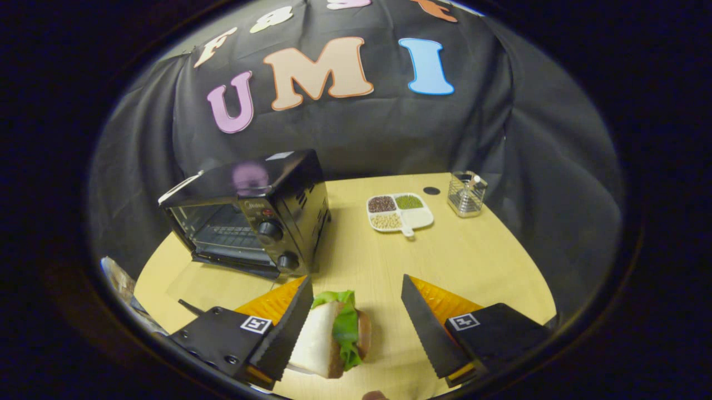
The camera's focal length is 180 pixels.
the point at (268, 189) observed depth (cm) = 20.0
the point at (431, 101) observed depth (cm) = 47.8
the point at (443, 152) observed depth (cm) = 59.4
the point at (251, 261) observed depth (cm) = 28.9
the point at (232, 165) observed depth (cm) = 34.1
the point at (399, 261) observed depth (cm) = 31.1
